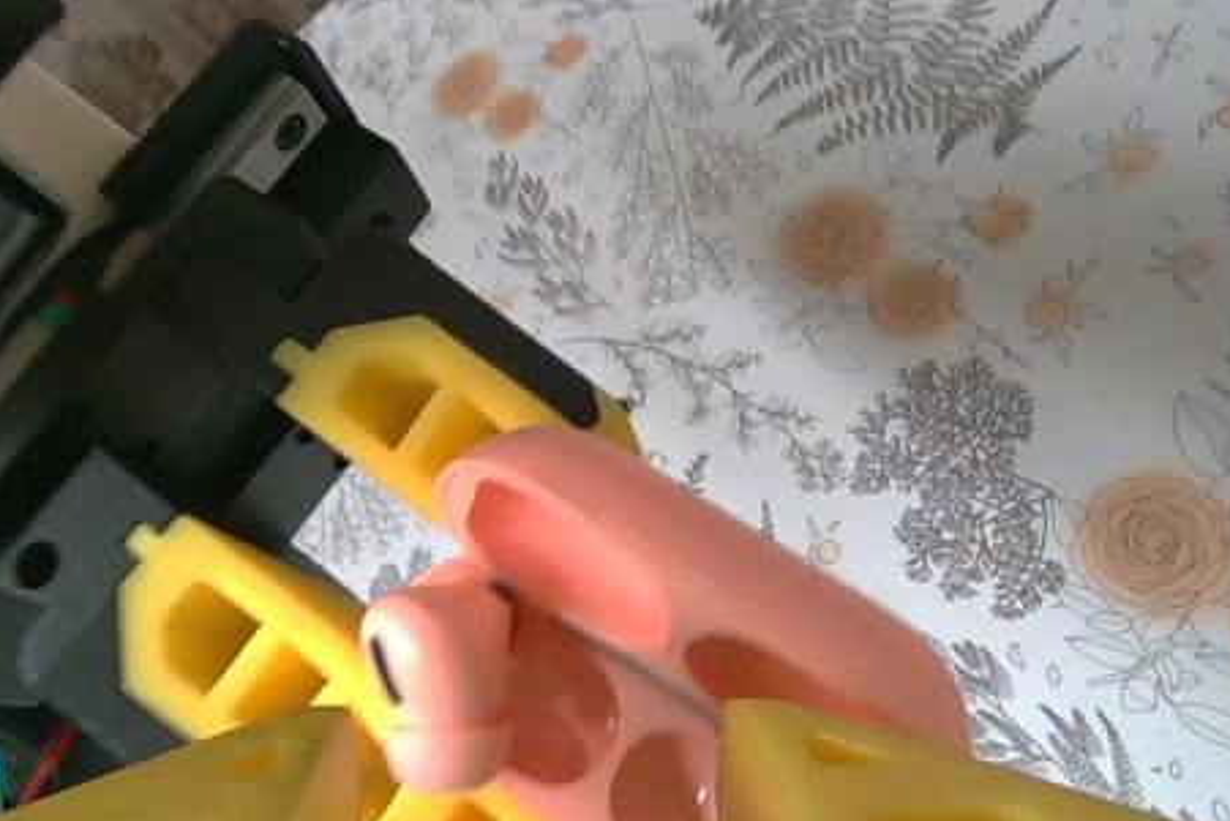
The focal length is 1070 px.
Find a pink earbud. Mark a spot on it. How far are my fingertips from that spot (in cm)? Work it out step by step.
Where the fingertips would meet: at (539, 751), depth ≈ 9.3 cm
Pink earbud: at (429, 634), depth ≈ 11.0 cm
Ahead = object depth − fingertip depth = 11.0 − 9.3 = 1.7 cm
Right of the fingertips ≈ -1.1 cm
Down from the fingertips ≈ -0.6 cm
Straight-line distance = √(ahead² + right² + down²) = √(1.7² + (-1.1)² + (-0.6)²) = 2.1 cm
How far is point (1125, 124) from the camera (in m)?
0.350
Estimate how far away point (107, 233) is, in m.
0.148
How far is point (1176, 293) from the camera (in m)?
0.319
